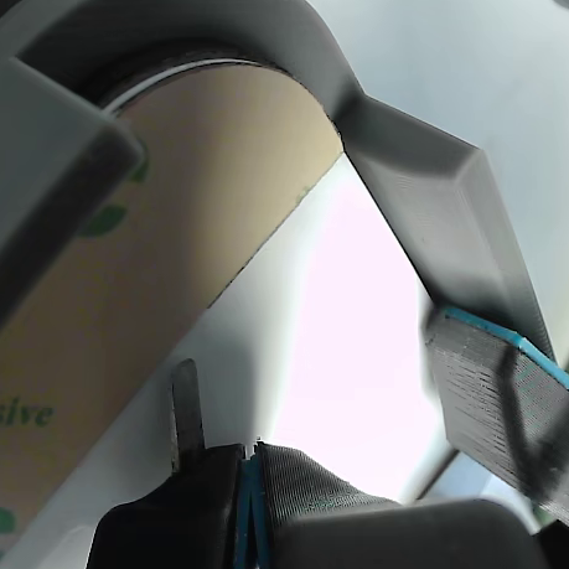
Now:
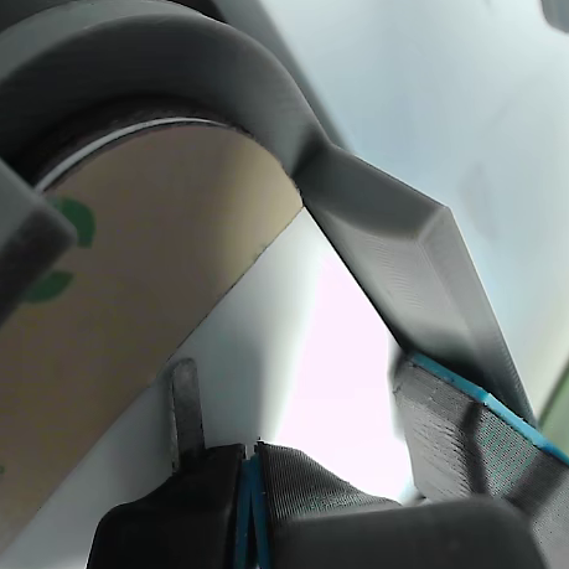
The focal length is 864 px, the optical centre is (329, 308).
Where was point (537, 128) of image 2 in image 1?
[546, 105]
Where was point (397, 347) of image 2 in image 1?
[428, 301]
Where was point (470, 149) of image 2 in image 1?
[482, 125]
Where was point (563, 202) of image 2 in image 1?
out of view
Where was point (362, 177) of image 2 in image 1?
[399, 124]
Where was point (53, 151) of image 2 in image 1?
[108, 89]
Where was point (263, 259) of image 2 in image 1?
[305, 203]
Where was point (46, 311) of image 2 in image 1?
[99, 246]
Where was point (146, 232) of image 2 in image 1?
[197, 170]
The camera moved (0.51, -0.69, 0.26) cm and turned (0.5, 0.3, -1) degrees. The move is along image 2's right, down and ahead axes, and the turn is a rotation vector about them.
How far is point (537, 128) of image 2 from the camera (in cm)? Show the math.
In image 1: (546, 105)
Lens distortion: too large to triangulate
Depth by eye ≈ 36.3 cm
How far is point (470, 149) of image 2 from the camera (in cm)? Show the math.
In image 1: (482, 125)
Lens distortion: too large to triangulate
Depth by eye ≈ 33.4 cm
